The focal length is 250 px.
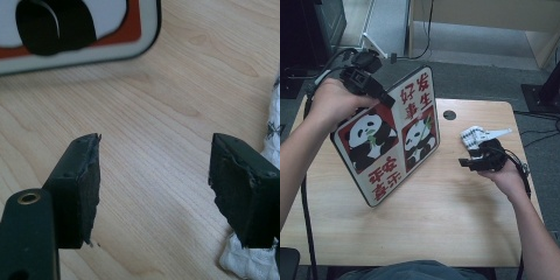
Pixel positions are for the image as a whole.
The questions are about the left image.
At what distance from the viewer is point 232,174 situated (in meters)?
0.083

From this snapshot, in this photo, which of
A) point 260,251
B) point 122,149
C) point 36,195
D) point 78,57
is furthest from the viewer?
point 78,57

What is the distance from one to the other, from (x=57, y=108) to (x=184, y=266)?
143mm

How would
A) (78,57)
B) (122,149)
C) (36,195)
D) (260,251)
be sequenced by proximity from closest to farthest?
(36,195)
(260,251)
(122,149)
(78,57)

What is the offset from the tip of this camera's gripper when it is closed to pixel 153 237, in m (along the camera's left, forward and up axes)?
(-0.002, 0.042, -0.053)

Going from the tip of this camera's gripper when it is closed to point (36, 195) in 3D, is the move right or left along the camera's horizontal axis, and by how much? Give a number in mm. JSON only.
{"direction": "left", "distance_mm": 34}

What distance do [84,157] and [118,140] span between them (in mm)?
103

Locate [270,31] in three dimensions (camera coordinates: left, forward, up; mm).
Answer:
(-110, 214, 92)

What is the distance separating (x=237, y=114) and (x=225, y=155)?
10.8cm

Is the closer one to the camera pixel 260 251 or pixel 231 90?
pixel 260 251

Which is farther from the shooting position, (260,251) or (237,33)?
(237,33)

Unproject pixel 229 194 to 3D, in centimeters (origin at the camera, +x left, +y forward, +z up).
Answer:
(-3.0, 8.6, -1.8)

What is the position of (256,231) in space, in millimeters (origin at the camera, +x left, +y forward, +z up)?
(-35, 76, -27)

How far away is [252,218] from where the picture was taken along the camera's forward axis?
7.5cm

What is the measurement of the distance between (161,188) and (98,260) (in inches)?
2.30

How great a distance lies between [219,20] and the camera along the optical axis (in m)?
0.224

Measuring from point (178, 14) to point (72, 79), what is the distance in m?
0.114

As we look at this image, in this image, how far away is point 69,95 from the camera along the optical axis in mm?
203

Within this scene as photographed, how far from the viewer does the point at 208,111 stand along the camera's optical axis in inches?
7.37

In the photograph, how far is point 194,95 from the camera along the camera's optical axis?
194 mm

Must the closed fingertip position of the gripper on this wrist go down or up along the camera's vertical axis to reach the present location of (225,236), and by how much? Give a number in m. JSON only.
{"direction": "down", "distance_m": 0.051}

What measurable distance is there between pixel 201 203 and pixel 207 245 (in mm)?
25

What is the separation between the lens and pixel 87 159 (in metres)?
0.081

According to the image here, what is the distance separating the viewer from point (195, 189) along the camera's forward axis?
16.4 cm

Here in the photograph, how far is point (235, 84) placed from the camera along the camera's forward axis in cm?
19.5

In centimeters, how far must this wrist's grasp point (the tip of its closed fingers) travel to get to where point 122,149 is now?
7.0

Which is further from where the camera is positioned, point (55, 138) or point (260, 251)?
point (55, 138)
